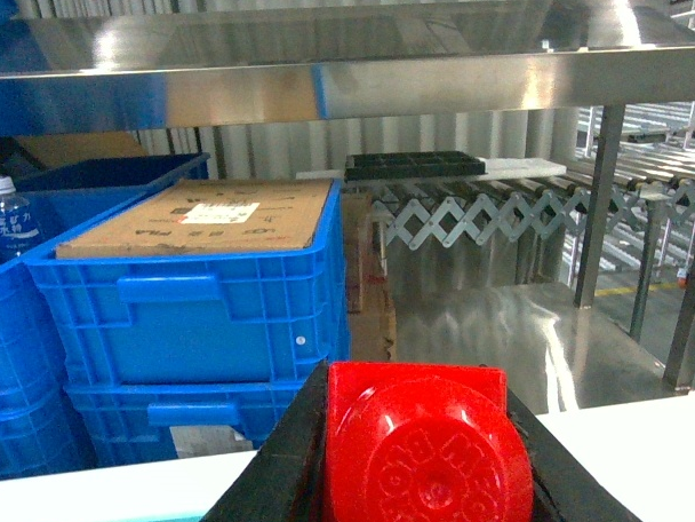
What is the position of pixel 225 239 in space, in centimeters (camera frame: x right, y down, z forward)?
(-14.7, -2.5, 56.2)

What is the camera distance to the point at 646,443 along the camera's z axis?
1.576 ft

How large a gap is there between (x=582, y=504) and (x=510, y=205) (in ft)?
4.887

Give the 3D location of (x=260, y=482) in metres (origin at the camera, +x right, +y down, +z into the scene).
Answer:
(-0.012, 0.030, 0.062)

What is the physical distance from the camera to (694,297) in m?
0.911

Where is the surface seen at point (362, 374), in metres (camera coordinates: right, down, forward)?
(0.003, 0.020, 0.078)

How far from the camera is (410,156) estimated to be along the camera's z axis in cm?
173.9

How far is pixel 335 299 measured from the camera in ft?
2.080

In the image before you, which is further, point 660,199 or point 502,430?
point 660,199

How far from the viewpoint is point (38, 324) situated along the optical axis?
51.5 centimetres

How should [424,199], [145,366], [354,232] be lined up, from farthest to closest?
1. [424,199]
2. [354,232]
3. [145,366]

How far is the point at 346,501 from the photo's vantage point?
0.064 m

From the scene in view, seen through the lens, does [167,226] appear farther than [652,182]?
No

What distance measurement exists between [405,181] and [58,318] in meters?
1.188

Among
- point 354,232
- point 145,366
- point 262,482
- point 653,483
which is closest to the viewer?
point 262,482

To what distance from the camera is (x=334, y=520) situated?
65 mm

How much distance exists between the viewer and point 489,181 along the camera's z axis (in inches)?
61.55

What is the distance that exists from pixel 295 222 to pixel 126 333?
243 mm

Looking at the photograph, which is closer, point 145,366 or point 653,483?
point 653,483

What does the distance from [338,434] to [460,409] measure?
0.019 metres

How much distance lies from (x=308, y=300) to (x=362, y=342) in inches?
20.33

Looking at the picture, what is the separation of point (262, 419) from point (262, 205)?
325 millimetres

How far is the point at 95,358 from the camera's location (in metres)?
0.525
